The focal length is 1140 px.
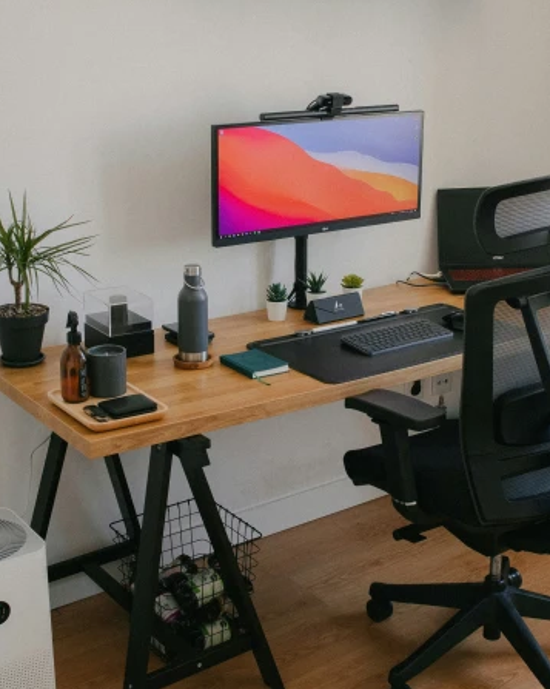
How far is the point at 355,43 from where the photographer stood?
3298 millimetres

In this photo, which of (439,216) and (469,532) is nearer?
(469,532)

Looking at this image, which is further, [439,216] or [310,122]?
[439,216]

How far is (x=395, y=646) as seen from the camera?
291cm

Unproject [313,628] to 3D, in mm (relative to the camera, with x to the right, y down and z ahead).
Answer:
(102, 740, 2995)

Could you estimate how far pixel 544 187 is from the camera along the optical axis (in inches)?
93.5

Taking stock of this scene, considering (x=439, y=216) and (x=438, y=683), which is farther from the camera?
(x=439, y=216)

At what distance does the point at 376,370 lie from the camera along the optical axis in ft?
8.86

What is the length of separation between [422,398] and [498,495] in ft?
4.08

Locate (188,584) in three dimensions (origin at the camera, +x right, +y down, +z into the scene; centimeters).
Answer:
(-21, 59, 281)

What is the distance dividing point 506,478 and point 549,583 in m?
0.86

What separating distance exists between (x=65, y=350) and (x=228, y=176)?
690 mm

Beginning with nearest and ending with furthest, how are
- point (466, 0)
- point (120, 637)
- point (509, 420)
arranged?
point (509, 420), point (120, 637), point (466, 0)

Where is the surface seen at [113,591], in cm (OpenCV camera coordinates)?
(-40, 61, 287)

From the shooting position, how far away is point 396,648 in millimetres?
2902

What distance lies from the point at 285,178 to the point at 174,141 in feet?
1.01

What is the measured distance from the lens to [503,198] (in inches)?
90.6

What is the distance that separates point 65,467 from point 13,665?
74 centimetres

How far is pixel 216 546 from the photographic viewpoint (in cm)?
257

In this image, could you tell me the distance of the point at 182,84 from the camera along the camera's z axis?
117 inches

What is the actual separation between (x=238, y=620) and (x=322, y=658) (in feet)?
0.82

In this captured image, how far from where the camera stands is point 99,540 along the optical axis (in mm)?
3134

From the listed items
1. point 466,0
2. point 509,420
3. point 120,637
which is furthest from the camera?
point 466,0
